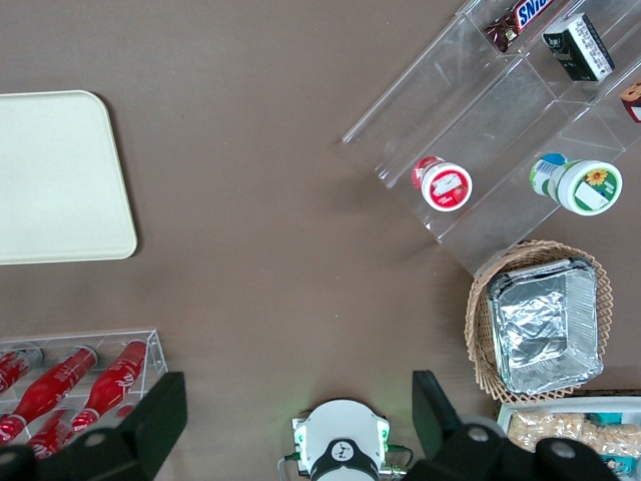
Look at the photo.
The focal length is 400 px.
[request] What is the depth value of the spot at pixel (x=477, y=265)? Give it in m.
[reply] Close to 0.627 m.
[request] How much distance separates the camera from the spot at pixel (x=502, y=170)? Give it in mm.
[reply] 603 mm from the camera.
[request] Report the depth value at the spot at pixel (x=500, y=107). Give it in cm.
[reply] 57.7 cm.
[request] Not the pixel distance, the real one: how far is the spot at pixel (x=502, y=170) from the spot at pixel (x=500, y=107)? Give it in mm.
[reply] My estimate is 92 mm.
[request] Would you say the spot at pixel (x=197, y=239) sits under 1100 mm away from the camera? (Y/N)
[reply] Y.
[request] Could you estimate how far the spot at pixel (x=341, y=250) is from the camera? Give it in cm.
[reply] About 64.8 cm.
